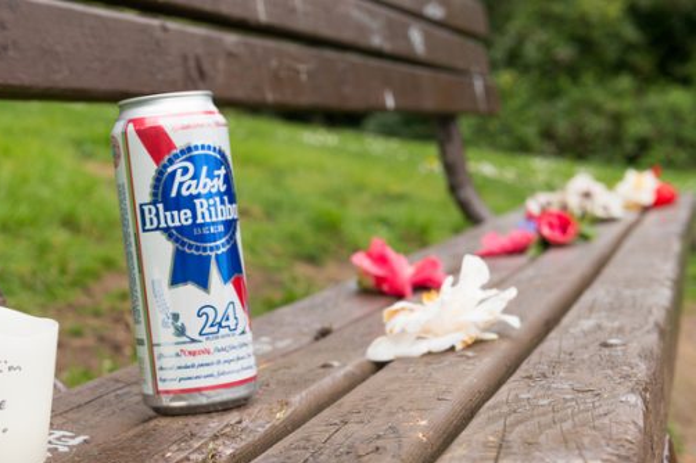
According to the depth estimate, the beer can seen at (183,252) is 1.03 m from the camera.
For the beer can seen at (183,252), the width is 0.07 m.
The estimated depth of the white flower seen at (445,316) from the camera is 1.22 m.
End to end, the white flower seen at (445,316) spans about 0.12 m.
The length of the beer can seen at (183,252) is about 0.19 m.
